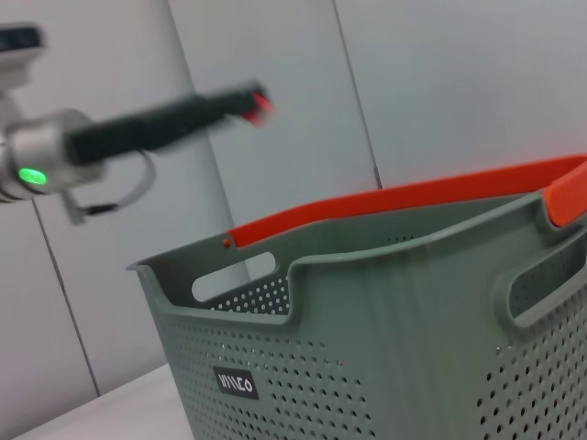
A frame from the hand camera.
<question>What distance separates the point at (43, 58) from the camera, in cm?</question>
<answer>79.4 cm</answer>
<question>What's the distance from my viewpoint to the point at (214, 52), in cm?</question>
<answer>78.7 cm</answer>
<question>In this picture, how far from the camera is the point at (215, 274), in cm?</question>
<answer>94.5 cm</answer>
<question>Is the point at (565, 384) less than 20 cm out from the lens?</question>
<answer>no</answer>
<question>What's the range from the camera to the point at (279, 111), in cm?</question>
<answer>70.2 cm</answer>
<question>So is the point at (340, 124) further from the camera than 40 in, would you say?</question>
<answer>no</answer>
